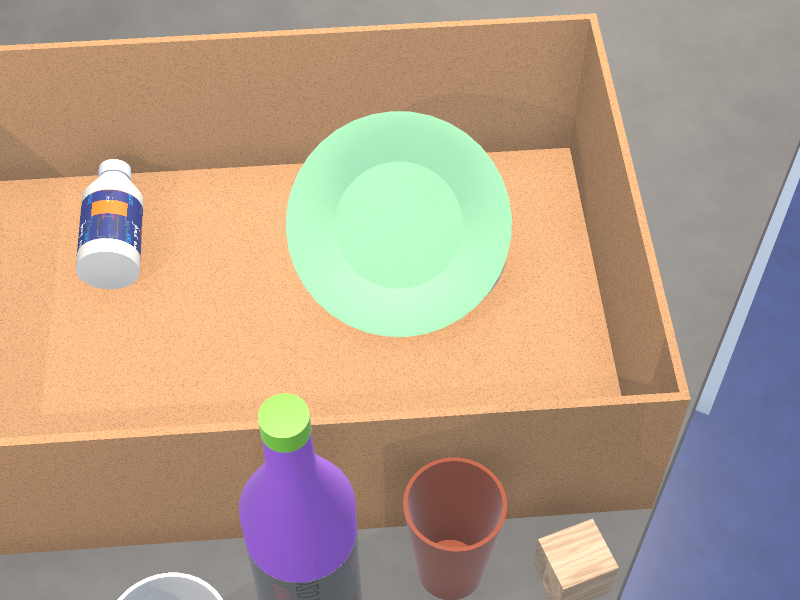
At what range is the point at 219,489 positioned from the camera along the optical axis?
948mm

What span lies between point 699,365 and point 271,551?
1.545ft

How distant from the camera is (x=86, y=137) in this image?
1194mm

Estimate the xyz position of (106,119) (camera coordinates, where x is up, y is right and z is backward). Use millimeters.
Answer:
(167, -272, -1177)

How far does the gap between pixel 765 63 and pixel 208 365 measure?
666 millimetres

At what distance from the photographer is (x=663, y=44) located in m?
1.35

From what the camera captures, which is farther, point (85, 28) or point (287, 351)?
point (85, 28)

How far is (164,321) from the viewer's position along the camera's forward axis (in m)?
1.14

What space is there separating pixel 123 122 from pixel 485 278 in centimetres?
36.9

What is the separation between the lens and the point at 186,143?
1.21 m

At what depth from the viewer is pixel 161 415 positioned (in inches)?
42.51

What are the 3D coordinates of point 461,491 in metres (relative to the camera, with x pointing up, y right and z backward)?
(-0.144, 0.046, -0.957)

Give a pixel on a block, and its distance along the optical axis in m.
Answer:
[575, 563], 0.956 m

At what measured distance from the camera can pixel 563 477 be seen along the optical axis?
3.199ft

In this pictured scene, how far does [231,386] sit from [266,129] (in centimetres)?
26.0

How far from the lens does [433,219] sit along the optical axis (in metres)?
1.12

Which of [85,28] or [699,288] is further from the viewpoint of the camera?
[85,28]

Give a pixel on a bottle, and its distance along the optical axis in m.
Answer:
(110, 229), 1.127 m

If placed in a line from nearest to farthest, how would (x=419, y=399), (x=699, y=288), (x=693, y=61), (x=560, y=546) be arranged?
(x=560, y=546)
(x=419, y=399)
(x=699, y=288)
(x=693, y=61)
